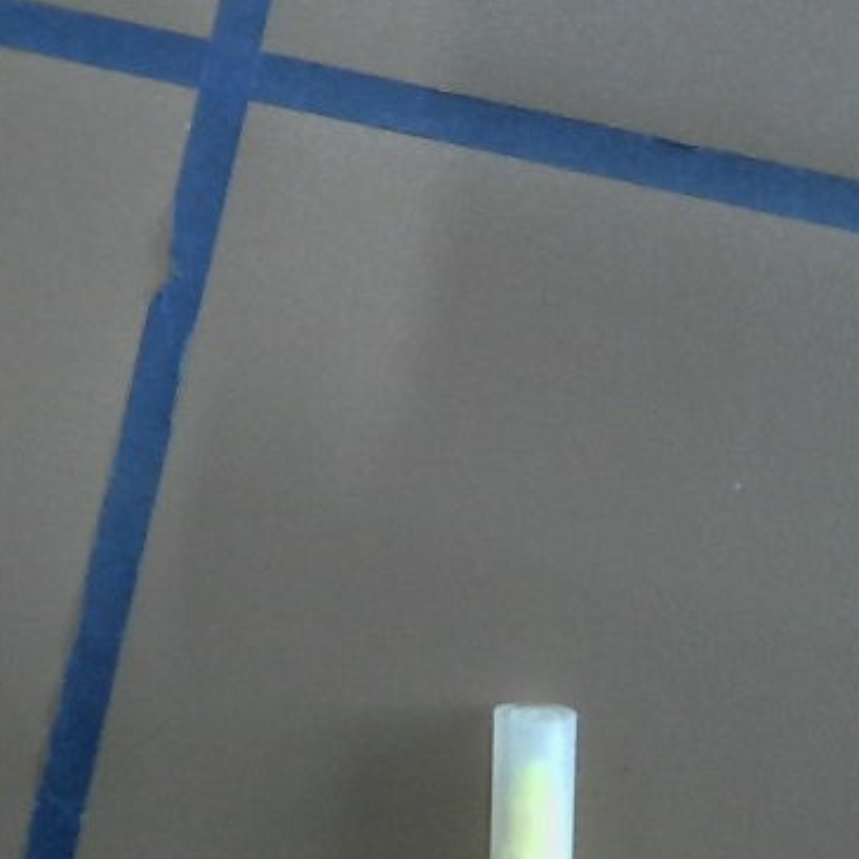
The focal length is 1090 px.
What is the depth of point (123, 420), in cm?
21.5
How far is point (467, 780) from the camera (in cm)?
21.3
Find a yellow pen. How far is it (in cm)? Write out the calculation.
Pixel: (528, 770)
Edge pixels: (493, 843), (570, 845)
Size in pixels = sqrt((570 - 493)**2 + (845 - 843)**2) = 77 px
Physical size ~ 1.5 cm
Depth = focal length * physical size / size in pixels = 1090 * 1.5 / 77 = 21.2 cm
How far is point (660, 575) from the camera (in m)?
0.215
